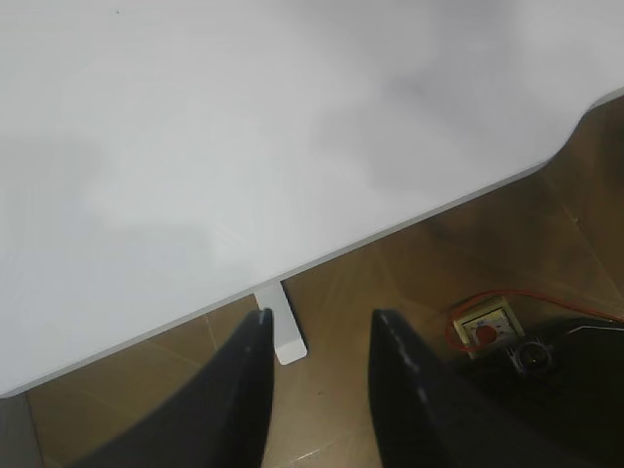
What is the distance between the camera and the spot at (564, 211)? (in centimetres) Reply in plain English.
The estimated depth of the spot at (564, 211) from the camera is 99.8 centimetres.
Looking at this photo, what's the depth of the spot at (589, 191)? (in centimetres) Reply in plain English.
The camera sees the spot at (589, 191) at a depth of 100.2 centimetres.
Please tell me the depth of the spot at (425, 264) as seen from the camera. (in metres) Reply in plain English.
The depth of the spot at (425, 264) is 1.008 metres.
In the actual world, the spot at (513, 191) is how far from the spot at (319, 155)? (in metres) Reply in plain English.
In the real scene, the spot at (513, 191) and the spot at (319, 155) are separated by 0.821 metres, point to point.
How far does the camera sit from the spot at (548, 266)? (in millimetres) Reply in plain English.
Along the camera's viewing axis, the spot at (548, 266) is 972 millimetres out.
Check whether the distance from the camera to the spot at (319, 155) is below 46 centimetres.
yes
